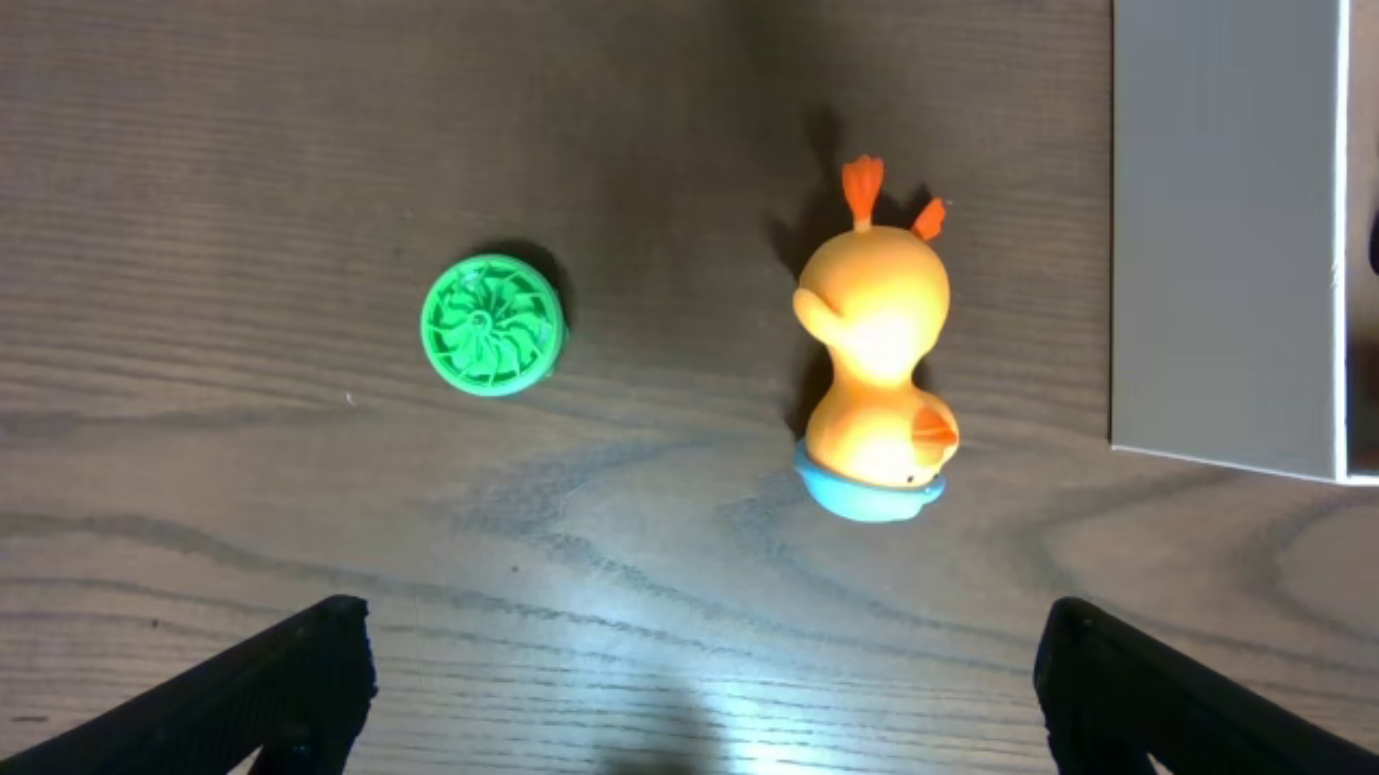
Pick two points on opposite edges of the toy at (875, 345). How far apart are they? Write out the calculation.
Real span: about 12.2 cm
Edge pixels: (873, 160), (877, 519)
Span in pixels = sqrt((877 - 873)^2 + (519 - 160)^2) = 359 px
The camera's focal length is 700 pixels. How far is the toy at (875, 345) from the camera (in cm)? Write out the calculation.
Distance from the camera = focal length * real span / span in pixels = 700 * 12.2 / 359 = 23.8 cm
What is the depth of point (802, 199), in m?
0.28
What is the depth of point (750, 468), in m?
0.28
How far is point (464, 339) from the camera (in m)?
0.26
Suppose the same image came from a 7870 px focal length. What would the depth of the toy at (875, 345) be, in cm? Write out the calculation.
Distance from the camera = focal length * real span / span in pixels = 7870 * 12.2 / 359 = 267.4 cm
